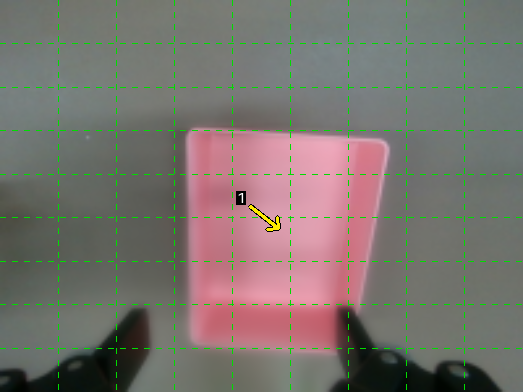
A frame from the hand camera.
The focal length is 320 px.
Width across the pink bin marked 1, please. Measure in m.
0.243
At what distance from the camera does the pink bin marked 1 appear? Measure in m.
0.515
